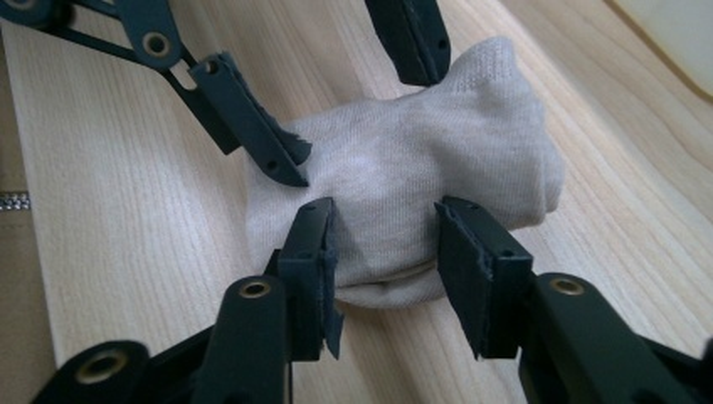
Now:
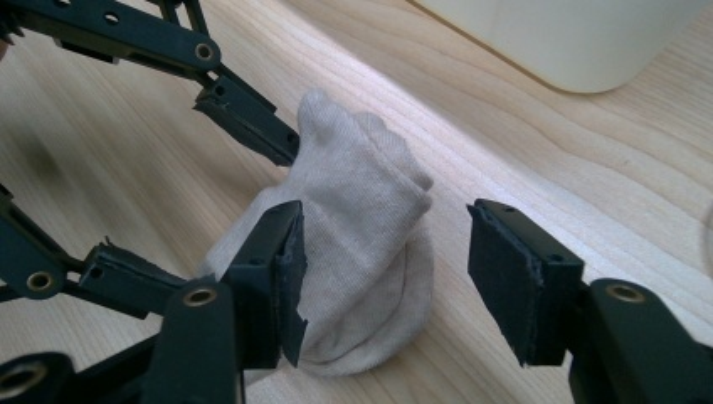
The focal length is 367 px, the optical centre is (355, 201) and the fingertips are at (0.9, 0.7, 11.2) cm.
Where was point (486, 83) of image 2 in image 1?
[625, 64]
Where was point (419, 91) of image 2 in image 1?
[550, 47]
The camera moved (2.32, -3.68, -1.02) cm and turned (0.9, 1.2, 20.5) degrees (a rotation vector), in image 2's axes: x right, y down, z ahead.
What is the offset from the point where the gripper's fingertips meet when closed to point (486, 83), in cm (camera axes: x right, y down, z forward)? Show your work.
Same point in image 1: (625, 64)
Lens distortion: small
With the camera's turn undone = (625, 64) rotated by (-0.9, -1.2, -20.5) degrees = (549, -10)
Shift in y = -10 - 83 = -93 px
Pixels from centre = -10 - 201 = -211 px
Depth = (focal length * move down - pixels from centre * move ahead) / shift = (367 * (-3.68) - (-211) * (-1.02)) / (-93) = (-1350.56 - 215.22) / (-93) = -1565.78 / (-93) = 16.8 cm
Right of the camera = (x - centre x) * depth / focal length = (486 - 355) * 16.8 / 367 = 6.0 cm
Down from the camera = (y - centre y) * depth / focal length = (83 - 201) * 16.8 / 367 = -5.4 cm
From the fingertips = (right, down, depth) - fingertips = (6.0, -5.4, 16.8) - (0.9, 0.7, 11.2) = (5.1, -6.1, 5.6) cm
If I closed now, would that point be between the fingertips? no
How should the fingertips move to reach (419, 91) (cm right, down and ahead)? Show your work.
Same point in image 1: (550, 47)
Lens distortion: small
With the camera's turn undone = (550, 47) rotated by (-0.9, -1.2, -20.5) degrees = (475, -1)
Shift in y = -1 - 91 = -92 px
Pixels from centre = -1 - 201 = -202 px
Depth = (focal length * move down - pixels from centre * move ahead) / shift = (367 * (-3.68) - (-202) * (-1.02)) / (-92) = (-1350.56 - 206.04) / (-92) = -1556.6 / (-92) = 16.9 cm
Right of the camera = (x - centre x) * depth / focal length = (419 - 355) * 16.9 / 367 = 2.9 cm
Down from the camera = (y - centre y) * depth / focal length = (91 - 201) * 16.9 / 367 = -5.1 cm
From the fingertips = (right, down, depth) - fingertips = (2.9, -5.1, 16.9) - (0.9, 0.7, 11.2) = (2.0, -5.8, 5.7) cm
If I closed now, would that point be between the fingertips? no
